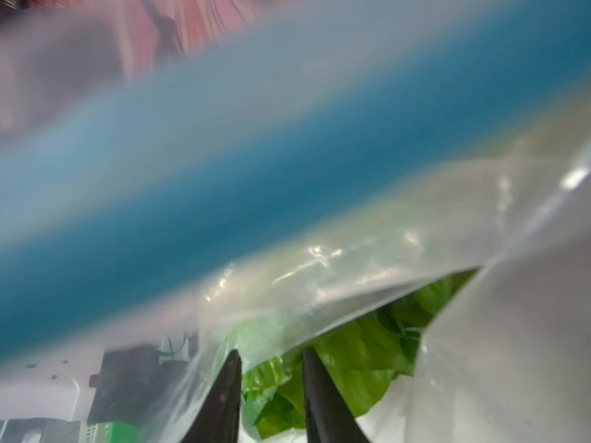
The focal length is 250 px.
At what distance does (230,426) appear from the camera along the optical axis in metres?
0.069

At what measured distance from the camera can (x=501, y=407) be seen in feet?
0.396

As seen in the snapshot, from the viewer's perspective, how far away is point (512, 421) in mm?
117

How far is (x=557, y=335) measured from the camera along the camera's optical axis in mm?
113

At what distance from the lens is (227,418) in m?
0.065

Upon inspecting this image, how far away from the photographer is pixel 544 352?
115 millimetres

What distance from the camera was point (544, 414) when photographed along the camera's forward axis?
111 millimetres

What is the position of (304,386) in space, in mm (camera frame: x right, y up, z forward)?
(3, -49, 81)

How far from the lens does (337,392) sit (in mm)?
73

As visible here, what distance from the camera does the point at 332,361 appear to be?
12.1 centimetres
